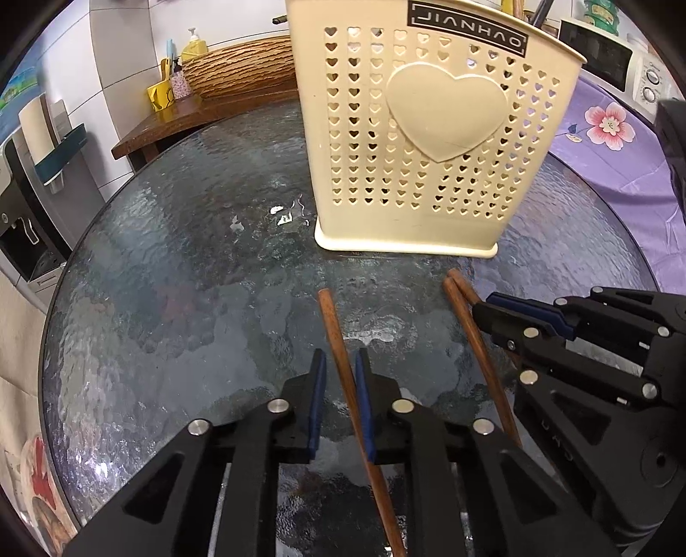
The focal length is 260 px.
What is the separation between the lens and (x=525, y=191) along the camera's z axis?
120 mm

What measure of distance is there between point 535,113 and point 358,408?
0.542 ft

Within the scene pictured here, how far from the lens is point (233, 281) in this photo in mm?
163

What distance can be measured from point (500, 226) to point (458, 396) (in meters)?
0.110

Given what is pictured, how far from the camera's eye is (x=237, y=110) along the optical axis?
18.46 inches

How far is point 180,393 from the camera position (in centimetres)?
11.9

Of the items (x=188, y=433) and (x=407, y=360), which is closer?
(x=188, y=433)

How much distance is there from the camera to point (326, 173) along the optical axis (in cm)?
12.7

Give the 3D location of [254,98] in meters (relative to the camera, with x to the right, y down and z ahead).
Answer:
(-0.199, -0.435, 0.458)

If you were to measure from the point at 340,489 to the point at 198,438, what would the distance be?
74mm

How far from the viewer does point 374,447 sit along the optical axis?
0.064 metres

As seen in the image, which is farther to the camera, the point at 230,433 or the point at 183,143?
the point at 183,143

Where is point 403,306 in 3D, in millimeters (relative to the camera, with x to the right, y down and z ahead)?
(36, 10, 151)

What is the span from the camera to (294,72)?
19.61 inches

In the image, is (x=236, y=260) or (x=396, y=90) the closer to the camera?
(x=396, y=90)

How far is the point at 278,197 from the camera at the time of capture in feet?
0.701

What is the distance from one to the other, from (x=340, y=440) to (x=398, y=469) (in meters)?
0.031

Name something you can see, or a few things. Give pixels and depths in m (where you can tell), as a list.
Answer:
- wooden shelf [193,116]: 0.447 m
- cream utensil holder [433,142]: 0.104 m
- microwave [600,52]
- purple flowered cloth [622,146]
- round glass table [172,279]
